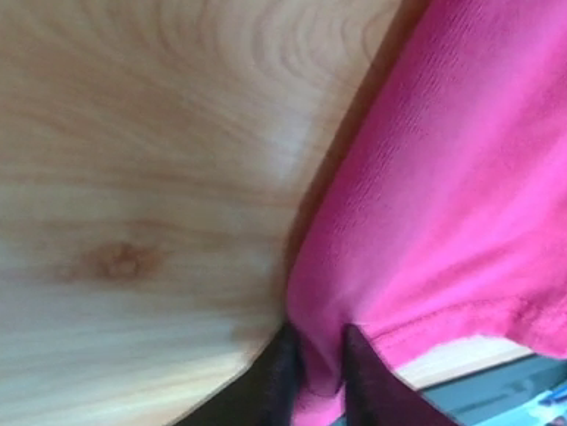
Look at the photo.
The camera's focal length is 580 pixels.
Pixel x=338, y=18 from pixel x=347, y=263, distance (inches)? Format: JSON Answer: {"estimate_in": 2.1}
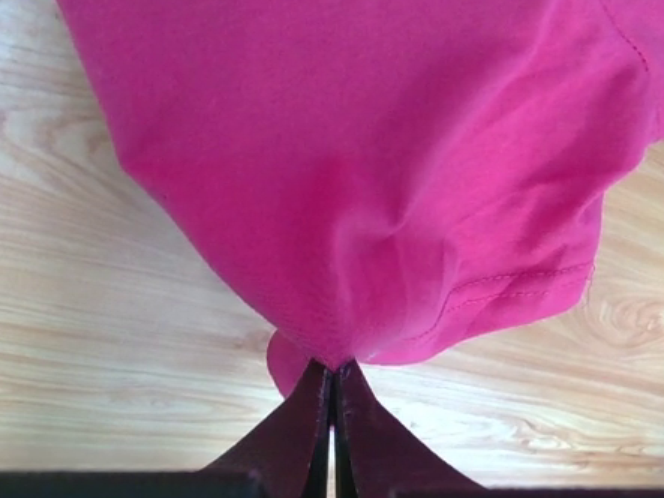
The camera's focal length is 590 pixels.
Pixel x=30, y=335 from pixel x=534, y=345, distance (inches)? Format: JSON Answer: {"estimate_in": 7.9}
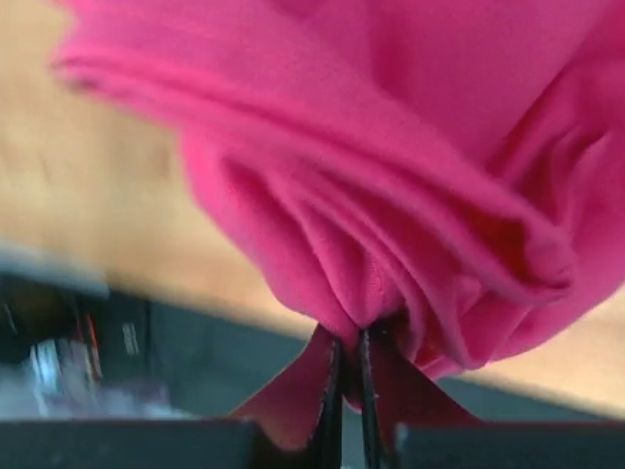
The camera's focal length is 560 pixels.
Pixel x=551, y=396 from pixel x=129, y=270, distance (inches)? Format: JSON Answer: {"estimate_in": 15.1}
